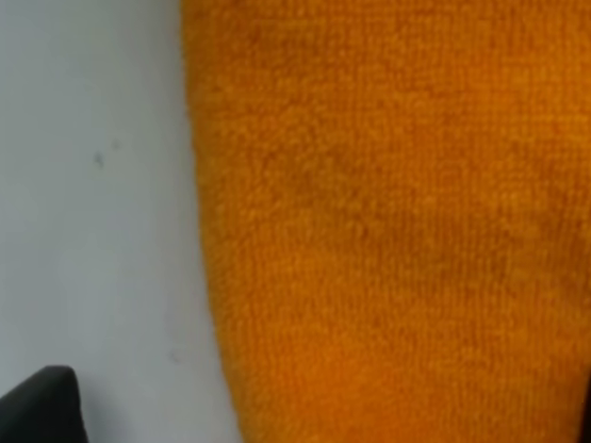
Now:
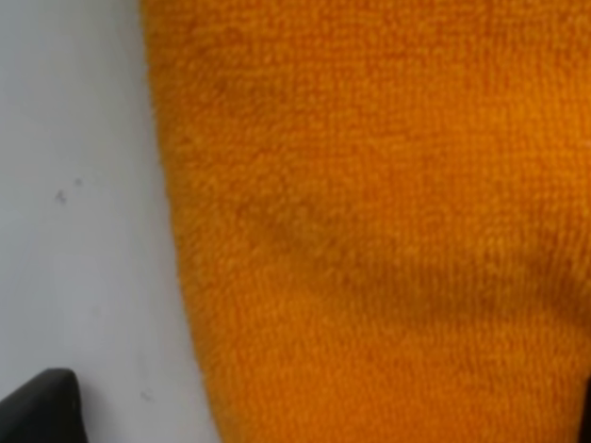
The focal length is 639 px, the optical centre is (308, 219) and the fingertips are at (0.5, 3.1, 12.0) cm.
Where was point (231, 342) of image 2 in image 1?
[245, 295]
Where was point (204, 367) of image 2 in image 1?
[217, 319]
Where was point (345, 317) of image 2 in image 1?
[358, 278]
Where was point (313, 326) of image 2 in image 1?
[326, 286]
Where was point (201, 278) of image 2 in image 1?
[221, 229]
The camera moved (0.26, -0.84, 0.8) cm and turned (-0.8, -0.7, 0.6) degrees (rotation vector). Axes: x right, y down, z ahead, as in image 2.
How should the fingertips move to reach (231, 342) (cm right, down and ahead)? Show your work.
Match in image 1: (245, 295)
Lens distortion: small
With the camera's turn undone = (245, 295) rotated by (0.8, 0.7, -0.6) degrees = (254, 286)
Disparity in y = 286 - 342 = -56 px
Pixels from centre = 286 - 219 = 67 px
Depth = (focal length * move down - pixels from centre * move ahead) / disparity = (639 * (-0.84) - 67 * 0.8) / (-56) = (-536.76 - 53.6) / (-56) = -590.36 / (-56) = 10.5 cm
Right of the camera = (x - centre x) * depth / focal length = (231 - 308) * 10.5 / 639 = -1.3 cm
Down from the camera = (y - centre y) * depth / focal length = (342 - 219) * 10.5 / 639 = 2.0 cm
From the fingertips = (right, down, depth) - fingertips = (-1.3, 2.0, 10.5) - (0.5, 3.1, 12.0) = (-1.8, -1.1, -1.5) cm
Between the fingers? maybe
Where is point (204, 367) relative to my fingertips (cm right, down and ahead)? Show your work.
Match in image 1: (217, 319)
Lens distortion: small
With the camera's turn undone = (217, 319) rotated by (0.8, 0.7, -0.6) degrees = (226, 311)
Disparity in y = 311 - 367 = -56 px
Pixels from centre = 311 - 219 = 92 px
Depth = (focal length * move down - pixels from centre * move ahead) / disparity = (639 * (-0.84) - 92 * 0.8) / (-56) = (-536.76 - 73.6) / (-56) = -610.36 / (-56) = 10.9 cm
Right of the camera = (x - centre x) * depth / focal length = (204 - 308) * 10.9 / 639 = -1.8 cm
Down from the camera = (y - centre y) * depth / focal length = (367 - 219) * 10.9 / 639 = 2.5 cm
From the fingertips = (right, down, depth) - fingertips = (-1.8, 2.5, 10.9) - (0.5, 3.1, 12.0) = (-2.3, -0.6, -1.1) cm
Between the fingers? maybe
